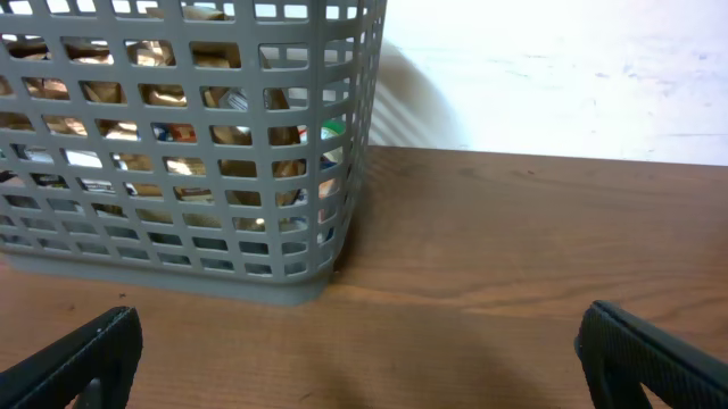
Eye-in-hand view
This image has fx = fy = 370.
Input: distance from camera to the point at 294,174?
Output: About 23.3 cm.
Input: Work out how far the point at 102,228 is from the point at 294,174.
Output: Around 15.9 cm.
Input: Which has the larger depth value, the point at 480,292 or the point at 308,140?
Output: the point at 480,292
